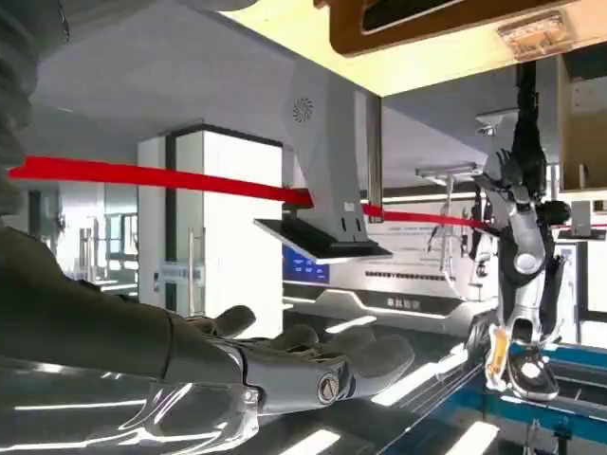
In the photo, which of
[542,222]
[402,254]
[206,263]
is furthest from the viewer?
[402,254]

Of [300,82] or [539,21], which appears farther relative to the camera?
[300,82]

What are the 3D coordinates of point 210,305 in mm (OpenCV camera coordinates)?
(-770, 646, 3374)

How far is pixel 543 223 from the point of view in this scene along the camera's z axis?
1.76 metres

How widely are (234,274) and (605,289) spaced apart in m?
6.27

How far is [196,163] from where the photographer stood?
3.44m

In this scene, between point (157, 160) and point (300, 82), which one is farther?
point (157, 160)

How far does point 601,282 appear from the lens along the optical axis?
661.6cm

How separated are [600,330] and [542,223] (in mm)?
6410

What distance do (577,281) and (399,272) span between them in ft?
9.61

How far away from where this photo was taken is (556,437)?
12.591 ft

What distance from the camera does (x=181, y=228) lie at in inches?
140.42

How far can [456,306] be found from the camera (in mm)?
7174

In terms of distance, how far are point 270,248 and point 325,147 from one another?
8.639ft

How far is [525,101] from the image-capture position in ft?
6.21

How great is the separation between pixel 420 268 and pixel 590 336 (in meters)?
2.90

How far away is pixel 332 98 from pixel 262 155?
252.9cm

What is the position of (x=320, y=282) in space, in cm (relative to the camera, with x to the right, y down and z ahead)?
(36.0, 121.0, 895.0)

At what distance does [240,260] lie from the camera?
363.9 cm

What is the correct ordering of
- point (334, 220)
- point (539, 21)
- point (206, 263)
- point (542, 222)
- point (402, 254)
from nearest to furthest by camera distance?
point (539, 21) → point (334, 220) → point (542, 222) → point (206, 263) → point (402, 254)

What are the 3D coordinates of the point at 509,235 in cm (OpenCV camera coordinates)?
(87.8, 3.5, 174.4)

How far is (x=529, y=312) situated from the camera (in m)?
1.66

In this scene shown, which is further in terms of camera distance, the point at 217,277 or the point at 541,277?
the point at 217,277
